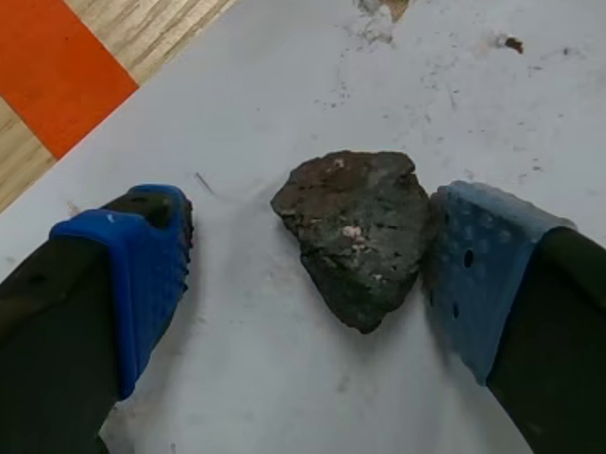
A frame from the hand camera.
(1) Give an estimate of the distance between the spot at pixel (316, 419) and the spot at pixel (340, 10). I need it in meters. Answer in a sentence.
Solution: Measured in 3D, the distance from the spot at pixel (316, 419) to the spot at pixel (340, 10) is 0.072 m.
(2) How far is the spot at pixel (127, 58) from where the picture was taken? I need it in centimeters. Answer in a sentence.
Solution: The z-distance from the camera to the spot at pixel (127, 58) is 11.6 cm.
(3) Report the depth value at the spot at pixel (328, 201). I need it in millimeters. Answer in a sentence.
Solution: The camera is separated from the spot at pixel (328, 201) by 104 mm.
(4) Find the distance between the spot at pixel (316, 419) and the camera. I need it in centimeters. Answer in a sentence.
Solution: The spot at pixel (316, 419) sits 11.8 cm from the camera.
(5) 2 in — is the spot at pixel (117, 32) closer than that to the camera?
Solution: no
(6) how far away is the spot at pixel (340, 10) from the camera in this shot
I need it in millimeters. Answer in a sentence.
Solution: The spot at pixel (340, 10) is at a depth of 117 mm.
